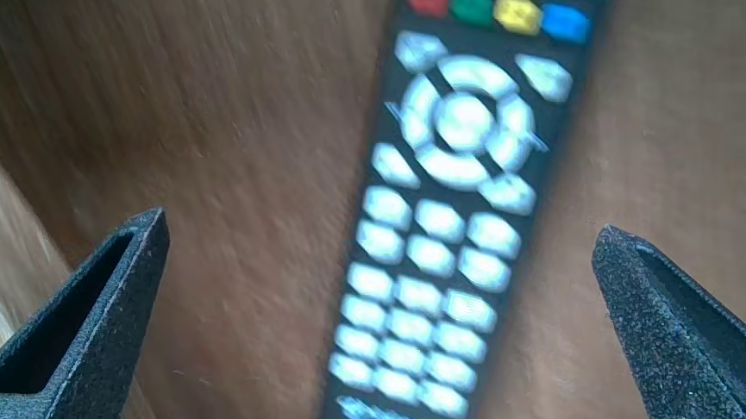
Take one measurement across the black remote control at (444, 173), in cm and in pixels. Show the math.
Real span ≈ 4.5 cm
Opposite edges: (372, 150), (536, 204)
Span in the image = √((536 − 372)² + (204 − 150)²) = 173 px
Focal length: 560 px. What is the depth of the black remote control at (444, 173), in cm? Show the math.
Depth = focal length × real span / span in the image = 560 × 4.5 / 173 = 14.6 cm
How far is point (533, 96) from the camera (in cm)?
13.4
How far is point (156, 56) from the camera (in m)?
0.172
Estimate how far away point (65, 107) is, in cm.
18.4
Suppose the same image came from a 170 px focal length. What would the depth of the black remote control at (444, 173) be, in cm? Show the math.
Depth = focal length × real span / span in the image = 170 × 4.5 / 173 = 4.4 cm
